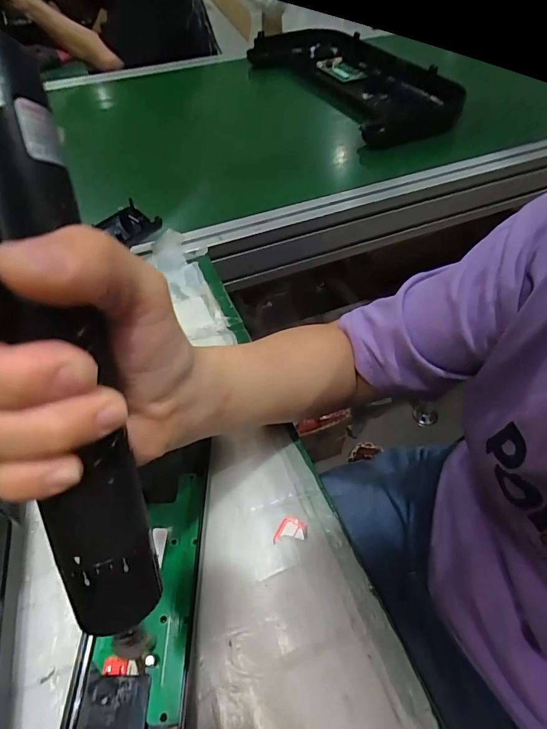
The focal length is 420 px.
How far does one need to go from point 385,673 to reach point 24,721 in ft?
0.67

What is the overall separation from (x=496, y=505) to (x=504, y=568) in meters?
0.06

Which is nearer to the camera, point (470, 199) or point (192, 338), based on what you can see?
point (192, 338)

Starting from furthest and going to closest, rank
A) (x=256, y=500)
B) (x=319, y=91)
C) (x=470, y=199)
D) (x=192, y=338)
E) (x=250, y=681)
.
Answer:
(x=319, y=91)
(x=470, y=199)
(x=192, y=338)
(x=256, y=500)
(x=250, y=681)

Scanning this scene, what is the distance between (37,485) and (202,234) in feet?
1.42

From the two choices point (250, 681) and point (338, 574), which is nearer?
point (250, 681)

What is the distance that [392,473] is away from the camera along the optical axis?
0.48m

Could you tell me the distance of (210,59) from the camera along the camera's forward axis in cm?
85.1

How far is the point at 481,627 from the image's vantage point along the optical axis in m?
0.34

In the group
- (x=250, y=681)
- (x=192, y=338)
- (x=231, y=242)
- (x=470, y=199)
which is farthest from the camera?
(x=470, y=199)

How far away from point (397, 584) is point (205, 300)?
0.34 m

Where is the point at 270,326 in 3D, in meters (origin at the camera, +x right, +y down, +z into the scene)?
(-0.007, -0.097, 1.074)

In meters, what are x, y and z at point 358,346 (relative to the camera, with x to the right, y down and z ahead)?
(0.069, -0.014, 0.338)

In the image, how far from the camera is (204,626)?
25.5 centimetres

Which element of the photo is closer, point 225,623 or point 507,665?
point 225,623

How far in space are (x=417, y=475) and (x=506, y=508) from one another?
0.559 feet

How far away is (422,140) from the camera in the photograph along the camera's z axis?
0.64 meters

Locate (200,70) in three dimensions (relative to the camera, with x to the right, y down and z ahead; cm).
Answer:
(-15.2, -61.6, 87.3)

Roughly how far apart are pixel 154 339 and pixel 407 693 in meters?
0.24

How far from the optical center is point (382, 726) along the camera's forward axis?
0.23 m

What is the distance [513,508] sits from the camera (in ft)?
0.95

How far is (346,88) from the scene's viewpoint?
743mm

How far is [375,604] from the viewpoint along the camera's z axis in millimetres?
266
